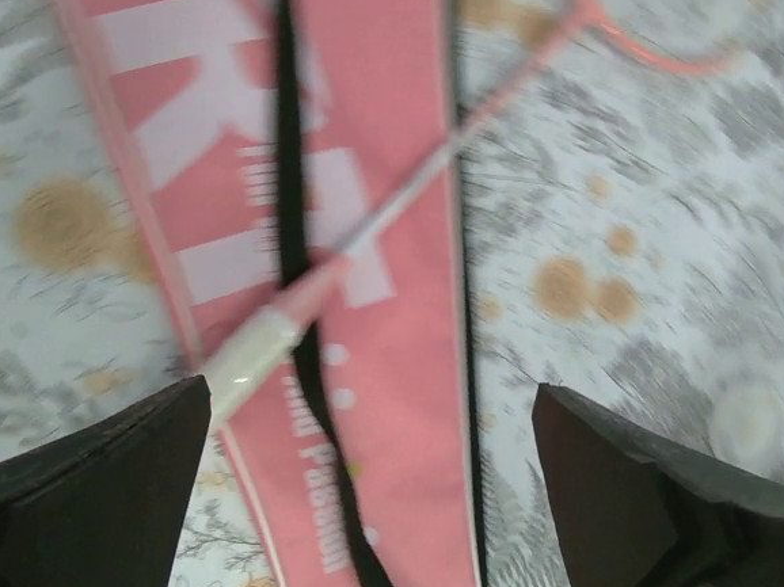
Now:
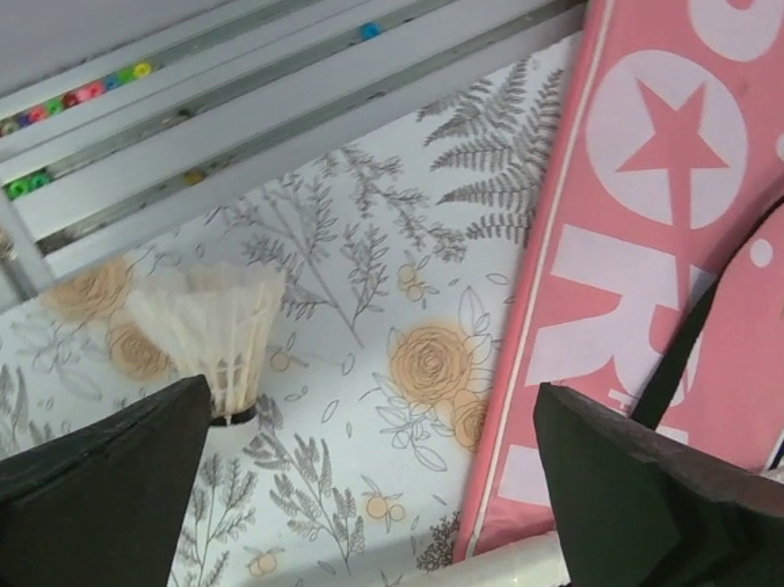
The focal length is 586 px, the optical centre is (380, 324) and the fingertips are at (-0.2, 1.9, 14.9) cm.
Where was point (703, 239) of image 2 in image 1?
out of view
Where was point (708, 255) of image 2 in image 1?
out of view
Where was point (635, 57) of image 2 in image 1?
out of view
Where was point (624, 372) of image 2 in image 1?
[244, 127]
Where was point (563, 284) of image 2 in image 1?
[131, 76]
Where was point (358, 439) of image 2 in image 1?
[37, 333]
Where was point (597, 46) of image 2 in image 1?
out of view
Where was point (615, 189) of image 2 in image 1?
out of view
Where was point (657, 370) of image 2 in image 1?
[279, 107]
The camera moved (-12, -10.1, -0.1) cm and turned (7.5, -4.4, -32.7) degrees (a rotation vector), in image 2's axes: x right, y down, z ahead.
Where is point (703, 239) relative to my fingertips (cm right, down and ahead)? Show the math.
In image 1: out of view, so can't triangulate
Estimated depth: about 31.4 cm
Right of the camera: about 17.5 cm
Down from the camera: about -4.6 cm
From the fingertips = (right, down, depth) - fingertips = (17.5, -4.6, 31.4) - (-0.2, 1.9, 14.9) = (17.7, -6.5, 16.5) cm
Would closing now pinch that exact spot? no
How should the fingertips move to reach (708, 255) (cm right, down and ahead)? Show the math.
In image 1: out of view, so can't triangulate
Estimated depth: about 31.5 cm
Right of the camera: about 17.9 cm
Down from the camera: about -3.8 cm
From the fingertips = (right, down, depth) - fingertips = (17.9, -3.8, 31.5) - (-0.2, 1.9, 14.9) = (18.1, -5.7, 16.6) cm
Would closing now pinch that exact spot? no
